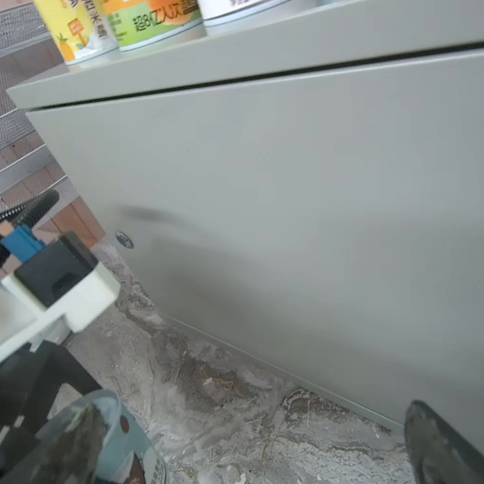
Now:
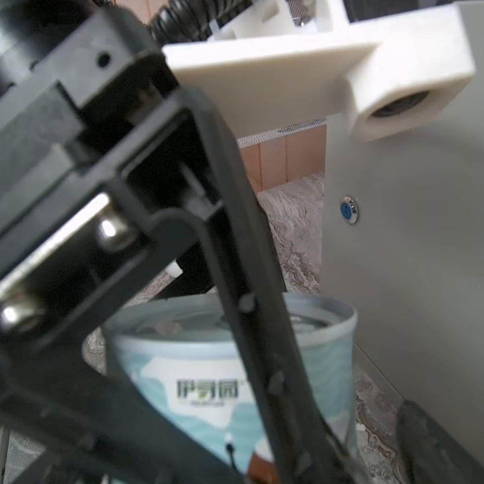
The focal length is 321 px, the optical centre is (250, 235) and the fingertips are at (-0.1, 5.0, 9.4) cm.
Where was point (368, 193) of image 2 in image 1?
[126, 225]
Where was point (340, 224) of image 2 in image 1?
[126, 250]
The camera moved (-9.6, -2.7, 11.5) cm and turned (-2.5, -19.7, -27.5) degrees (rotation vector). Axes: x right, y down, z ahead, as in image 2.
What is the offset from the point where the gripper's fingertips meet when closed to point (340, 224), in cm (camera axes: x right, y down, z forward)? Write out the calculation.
Same point in image 1: (126, 250)
Lens distortion: small
With the camera's turn undone = (126, 250) rotated by (2.5, 19.7, 27.5) degrees = (248, 206)
Parallax in x = 248 - 340 = -92 px
Pixels from centre = 248 - 250 = -2 px
Depth = (focal length * move right - pixels from centre * move ahead) / parallax = (321 * (-9.6) - (-2) * 11.5) / (-92) = (-3081.6 - (-23)) / (-92) = -3058.6 / (-92) = 33.2 cm
Right of the camera = (x - centre x) * depth / focal length = (340 - 250) * 33.2 / 321 = 9.3 cm
Down from the camera = (y - centre y) * depth / focal length = (224 - 235) * 33.2 / 321 = -1.1 cm
From the fingertips = (right, down, depth) - fingertips = (9.3, -1.1, 33.2) - (-0.1, 5.0, 9.4) = (9.4, -6.1, 23.8) cm
If I closed now, would that point be between the fingertips? no
